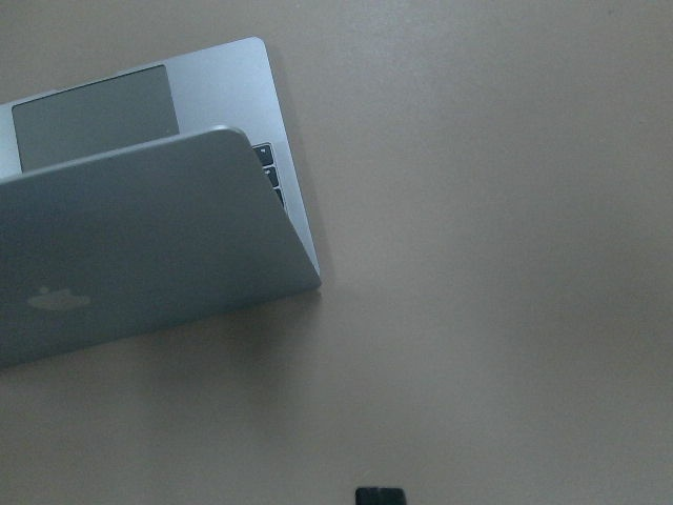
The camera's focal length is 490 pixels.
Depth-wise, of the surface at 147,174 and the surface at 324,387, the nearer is the surface at 147,174.
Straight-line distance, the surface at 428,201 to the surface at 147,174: 23.9 cm.
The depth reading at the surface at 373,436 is 37.0 cm.
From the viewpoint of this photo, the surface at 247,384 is 38.0 cm away.
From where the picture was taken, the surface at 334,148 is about 39.6 cm away.
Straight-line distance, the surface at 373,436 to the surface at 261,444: 8.7 cm.
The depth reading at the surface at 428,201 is 38.6 cm.
